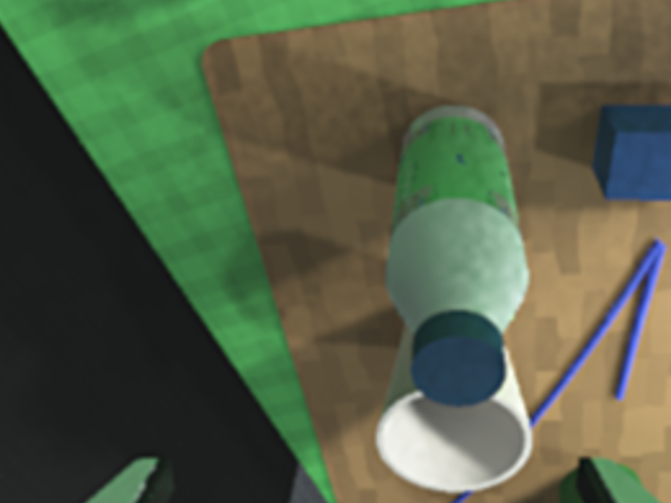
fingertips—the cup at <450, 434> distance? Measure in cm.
About 25.4 cm straight-line.

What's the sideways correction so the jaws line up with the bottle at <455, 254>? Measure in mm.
Roughly 27 mm right for the bottle at <455, 254>.

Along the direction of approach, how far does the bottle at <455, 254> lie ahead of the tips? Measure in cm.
Approx. 10.9 cm.

